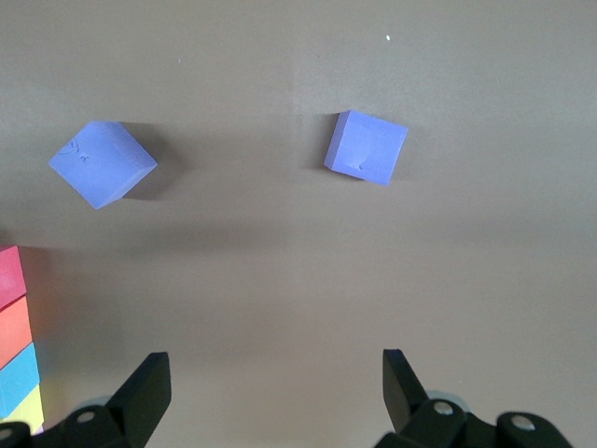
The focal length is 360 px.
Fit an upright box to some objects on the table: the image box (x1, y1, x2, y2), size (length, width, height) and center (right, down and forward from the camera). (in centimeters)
blue foam cube: [49, 121, 158, 209], [6.7, 6.5, 6.0], [-18.9, -6.2, 36.8] cm

